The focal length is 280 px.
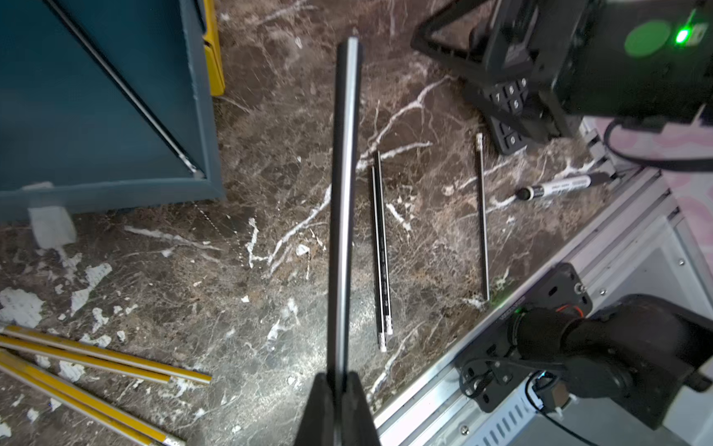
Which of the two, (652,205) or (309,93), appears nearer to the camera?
(309,93)

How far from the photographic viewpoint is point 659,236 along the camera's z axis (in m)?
0.43

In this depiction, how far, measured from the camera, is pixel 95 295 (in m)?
0.23

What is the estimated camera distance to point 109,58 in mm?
182

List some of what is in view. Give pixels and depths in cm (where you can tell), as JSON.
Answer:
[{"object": "black pencil", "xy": [346, 197], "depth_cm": 7.7}, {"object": "calculator", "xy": [508, 107]}, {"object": "open teal drawer", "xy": [200, 110], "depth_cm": 14.6}]

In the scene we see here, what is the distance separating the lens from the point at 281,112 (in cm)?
29.1

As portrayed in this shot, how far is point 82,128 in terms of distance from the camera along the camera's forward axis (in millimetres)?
177

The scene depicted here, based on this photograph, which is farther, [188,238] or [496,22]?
[188,238]

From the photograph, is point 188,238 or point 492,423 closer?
point 188,238

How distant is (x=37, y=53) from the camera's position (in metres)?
0.17

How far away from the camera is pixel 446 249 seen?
336 mm

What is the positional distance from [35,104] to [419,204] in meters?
0.33

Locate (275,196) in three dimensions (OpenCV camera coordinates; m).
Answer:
(-0.084, -0.025, 0.283)

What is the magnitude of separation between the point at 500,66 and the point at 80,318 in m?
0.37

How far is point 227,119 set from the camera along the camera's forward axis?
27.4 cm

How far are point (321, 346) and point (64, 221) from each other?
0.23 metres

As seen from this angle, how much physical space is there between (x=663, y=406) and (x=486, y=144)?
0.881ft

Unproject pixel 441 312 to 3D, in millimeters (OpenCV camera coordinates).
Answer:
(97, 98, 329)
